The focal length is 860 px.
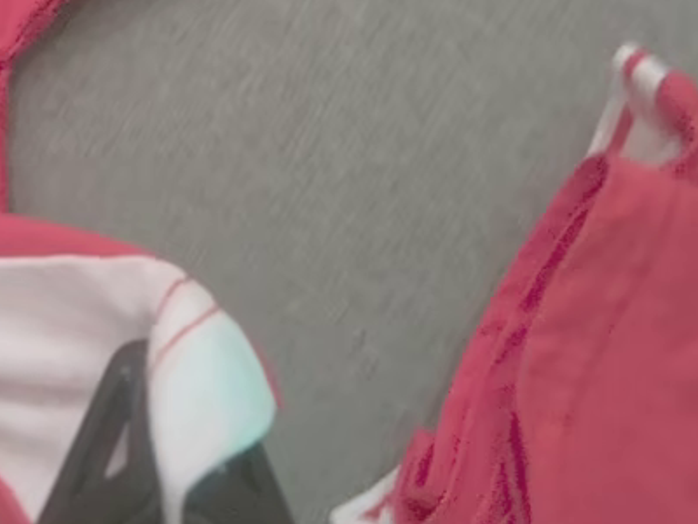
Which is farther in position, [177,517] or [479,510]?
[479,510]

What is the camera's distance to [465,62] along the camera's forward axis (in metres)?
0.26

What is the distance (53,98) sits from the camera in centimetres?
22.8

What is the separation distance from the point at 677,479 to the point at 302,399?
3.31 inches

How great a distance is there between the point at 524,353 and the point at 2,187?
13.3 centimetres

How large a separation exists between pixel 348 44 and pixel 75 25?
0.253 feet

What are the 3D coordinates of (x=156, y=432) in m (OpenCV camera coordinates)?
(-0.019, 0.017, 0.085)

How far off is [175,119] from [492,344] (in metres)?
0.10

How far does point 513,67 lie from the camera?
0.855 feet

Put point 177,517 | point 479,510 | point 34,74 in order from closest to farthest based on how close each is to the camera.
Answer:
point 177,517 < point 479,510 < point 34,74

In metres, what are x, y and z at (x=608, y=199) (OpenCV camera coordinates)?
(0.054, -0.013, 0.201)

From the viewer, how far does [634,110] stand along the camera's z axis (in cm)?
24.2

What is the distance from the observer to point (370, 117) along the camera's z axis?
246mm

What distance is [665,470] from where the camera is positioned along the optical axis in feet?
0.66

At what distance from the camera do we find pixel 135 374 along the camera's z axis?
0.302 ft

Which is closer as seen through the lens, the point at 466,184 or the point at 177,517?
the point at 177,517

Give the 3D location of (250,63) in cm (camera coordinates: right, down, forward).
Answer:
(-2.8, -5.5, 24.3)

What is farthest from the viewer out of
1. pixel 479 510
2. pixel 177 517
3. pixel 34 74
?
pixel 34 74

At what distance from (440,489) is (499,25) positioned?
13.7 cm

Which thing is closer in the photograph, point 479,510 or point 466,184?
point 479,510

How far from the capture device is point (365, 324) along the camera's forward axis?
229 mm

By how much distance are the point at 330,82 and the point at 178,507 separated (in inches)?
7.25

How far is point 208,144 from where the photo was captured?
23.3 centimetres
